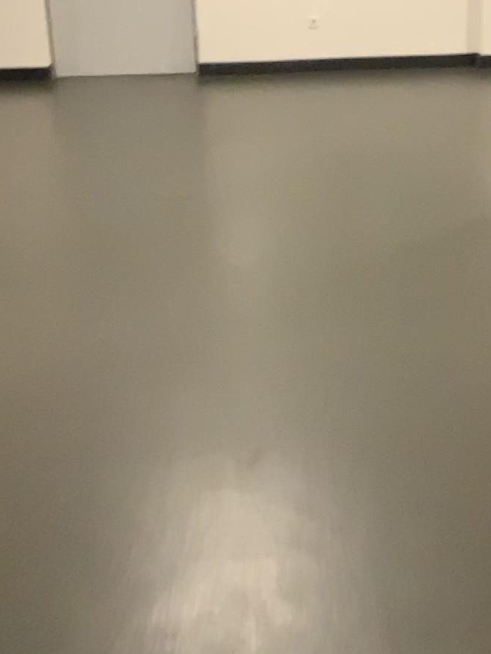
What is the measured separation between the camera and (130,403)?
11.0 feet

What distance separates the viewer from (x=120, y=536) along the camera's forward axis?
273 cm

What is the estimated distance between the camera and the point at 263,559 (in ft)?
8.59

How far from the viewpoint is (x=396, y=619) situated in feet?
7.81

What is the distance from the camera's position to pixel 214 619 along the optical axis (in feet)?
7.95

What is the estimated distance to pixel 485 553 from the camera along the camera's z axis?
2.57 metres

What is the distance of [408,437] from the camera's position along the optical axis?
3088 mm

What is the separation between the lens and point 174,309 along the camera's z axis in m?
4.01

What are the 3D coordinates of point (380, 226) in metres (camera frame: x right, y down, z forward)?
(0.54, -0.40, 4.72)

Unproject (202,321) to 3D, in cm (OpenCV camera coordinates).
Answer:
(-14, -2, 391)

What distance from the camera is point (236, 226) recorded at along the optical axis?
4.81 m
